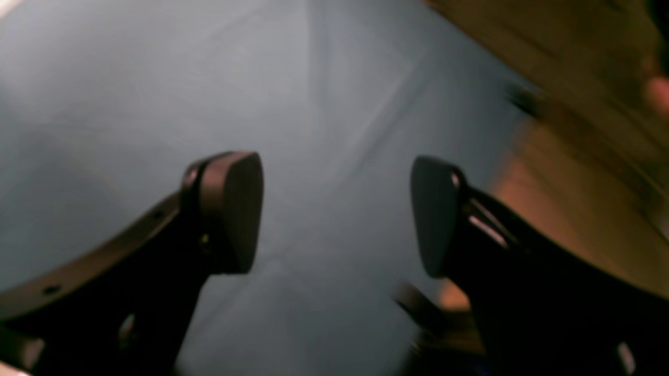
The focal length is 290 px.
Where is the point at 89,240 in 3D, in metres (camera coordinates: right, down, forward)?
(-0.215, 0.046, 0.249)

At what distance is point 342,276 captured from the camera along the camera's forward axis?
12.26 inches

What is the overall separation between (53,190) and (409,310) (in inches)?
14.34

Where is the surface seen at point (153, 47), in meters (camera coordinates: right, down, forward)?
(-0.217, -0.168, 0.340)

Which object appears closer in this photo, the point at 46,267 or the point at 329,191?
the point at 46,267

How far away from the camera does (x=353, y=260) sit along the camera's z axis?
1.056 ft

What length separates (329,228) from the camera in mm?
327

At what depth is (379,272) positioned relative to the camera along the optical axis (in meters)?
0.325

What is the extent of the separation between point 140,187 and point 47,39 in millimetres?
198

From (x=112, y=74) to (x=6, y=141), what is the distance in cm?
11.3

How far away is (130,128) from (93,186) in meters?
0.069

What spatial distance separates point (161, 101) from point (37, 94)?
108 mm

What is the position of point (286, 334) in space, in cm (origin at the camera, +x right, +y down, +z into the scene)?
(-4.7, 14.1, 27.6)

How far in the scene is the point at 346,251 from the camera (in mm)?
323

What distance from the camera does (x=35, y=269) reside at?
0.759 ft

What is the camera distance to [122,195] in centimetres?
27.1

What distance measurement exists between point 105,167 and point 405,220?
1.071ft

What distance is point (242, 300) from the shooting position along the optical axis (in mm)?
273

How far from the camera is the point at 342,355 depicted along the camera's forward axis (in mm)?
282
